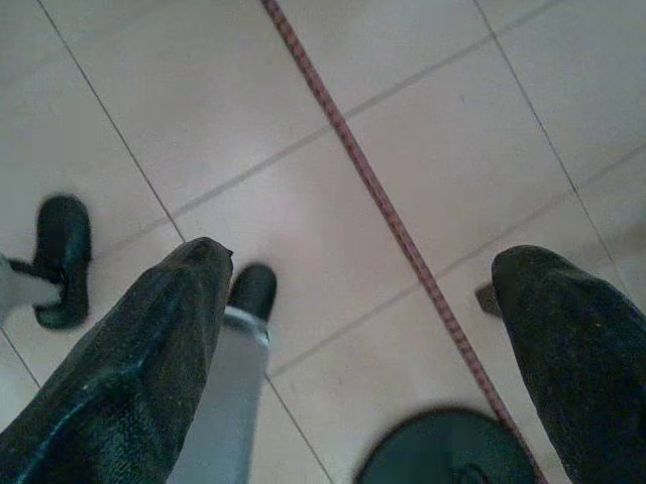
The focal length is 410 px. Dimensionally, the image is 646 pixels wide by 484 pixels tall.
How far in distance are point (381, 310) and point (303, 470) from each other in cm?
30.0

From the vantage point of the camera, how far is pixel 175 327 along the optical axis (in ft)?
0.219

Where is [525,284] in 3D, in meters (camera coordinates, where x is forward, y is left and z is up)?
(0.083, -0.043, -0.010)

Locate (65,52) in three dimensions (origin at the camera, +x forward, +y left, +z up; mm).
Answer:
(598, 383, 275)

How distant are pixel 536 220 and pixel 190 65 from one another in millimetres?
642

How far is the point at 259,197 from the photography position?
64.5 cm

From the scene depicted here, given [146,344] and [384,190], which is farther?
[384,190]

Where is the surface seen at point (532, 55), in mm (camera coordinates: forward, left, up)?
(703, -377, 320)

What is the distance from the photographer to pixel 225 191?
63.7 cm

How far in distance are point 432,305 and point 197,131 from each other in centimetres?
48.1

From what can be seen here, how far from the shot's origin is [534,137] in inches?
27.99

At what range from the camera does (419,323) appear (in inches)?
26.85

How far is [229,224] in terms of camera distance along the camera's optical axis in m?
0.639

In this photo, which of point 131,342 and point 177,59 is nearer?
point 131,342

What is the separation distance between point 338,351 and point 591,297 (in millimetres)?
626

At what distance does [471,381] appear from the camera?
69.4 centimetres

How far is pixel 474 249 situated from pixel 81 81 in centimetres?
69.1

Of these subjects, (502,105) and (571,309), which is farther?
(502,105)

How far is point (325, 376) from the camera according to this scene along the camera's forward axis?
2.182 feet

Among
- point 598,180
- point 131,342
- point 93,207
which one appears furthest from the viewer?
point 598,180

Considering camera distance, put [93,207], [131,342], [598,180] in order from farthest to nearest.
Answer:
[598,180] > [93,207] > [131,342]

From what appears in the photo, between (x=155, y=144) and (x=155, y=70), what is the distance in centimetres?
11.5

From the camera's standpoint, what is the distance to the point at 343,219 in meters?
0.664
